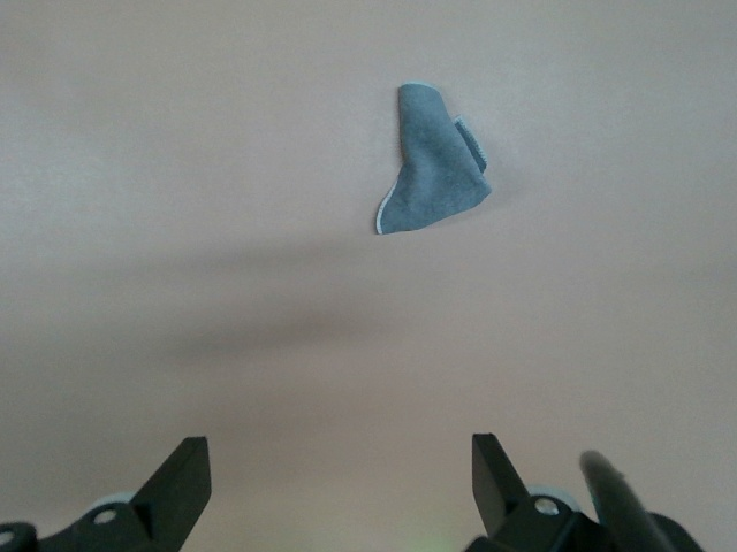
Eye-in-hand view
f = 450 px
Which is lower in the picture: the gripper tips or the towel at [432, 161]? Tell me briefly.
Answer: In the picture, the gripper tips appear lower than the towel at [432, 161].
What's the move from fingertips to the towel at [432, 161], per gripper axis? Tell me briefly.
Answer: That's 8.5 centimeters to the right, 15.3 centimeters up and 37.2 centimeters forward.
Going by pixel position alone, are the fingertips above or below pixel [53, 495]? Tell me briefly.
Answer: In the camera image, the fingertips are above pixel [53, 495].
